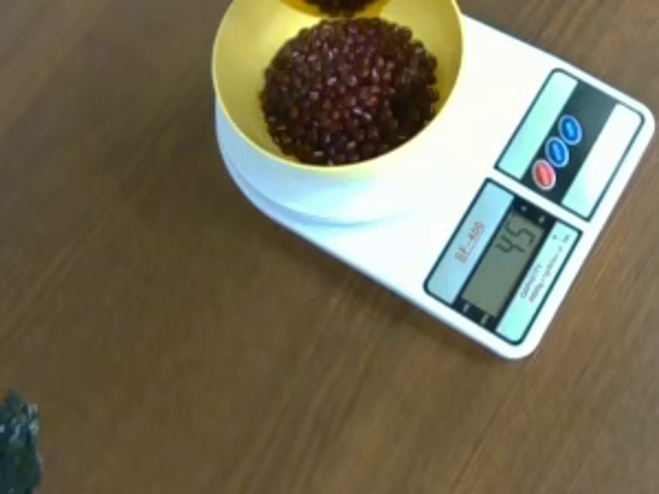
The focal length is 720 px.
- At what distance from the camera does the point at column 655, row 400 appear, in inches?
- Roughly 13.4 in.
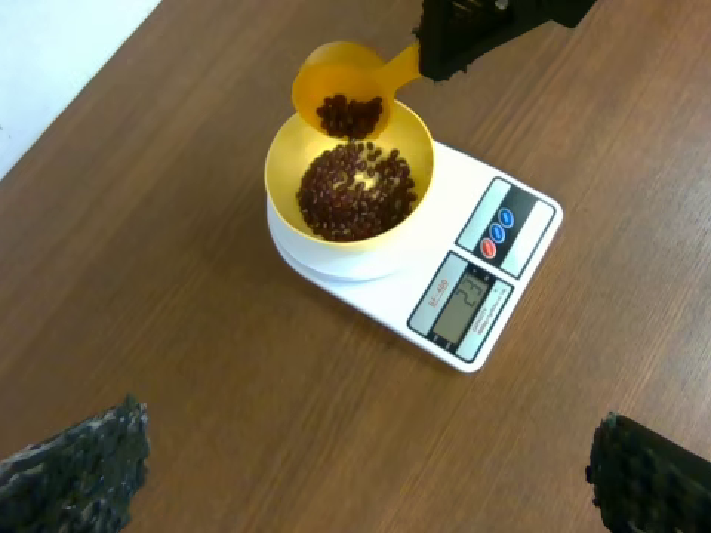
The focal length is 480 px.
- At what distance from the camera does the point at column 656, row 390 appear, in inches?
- Roughly 13.0 in.
